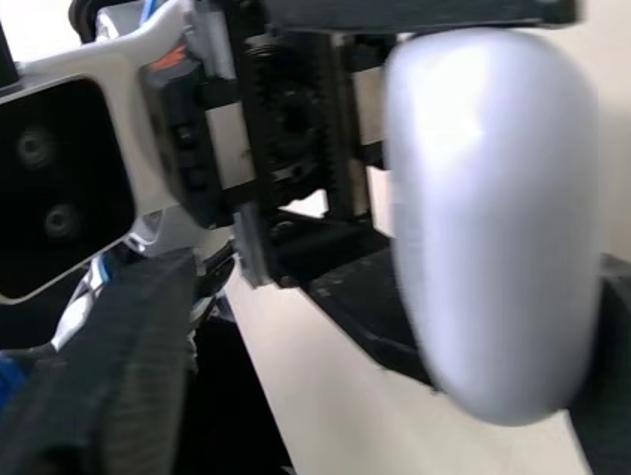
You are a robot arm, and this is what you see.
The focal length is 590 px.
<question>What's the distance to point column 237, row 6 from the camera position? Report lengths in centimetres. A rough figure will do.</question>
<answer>Roughly 12cm</answer>
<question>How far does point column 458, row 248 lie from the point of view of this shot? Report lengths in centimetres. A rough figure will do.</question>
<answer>Roughly 7cm</answer>
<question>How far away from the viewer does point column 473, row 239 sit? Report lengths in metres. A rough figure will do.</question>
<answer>Roughly 0.06m</answer>
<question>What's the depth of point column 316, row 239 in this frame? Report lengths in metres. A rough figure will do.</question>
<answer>Roughly 0.15m</answer>
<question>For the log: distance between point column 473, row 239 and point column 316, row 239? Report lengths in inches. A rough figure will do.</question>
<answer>Roughly 3in</answer>
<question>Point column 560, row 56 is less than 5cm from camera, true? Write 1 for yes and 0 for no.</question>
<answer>0</answer>
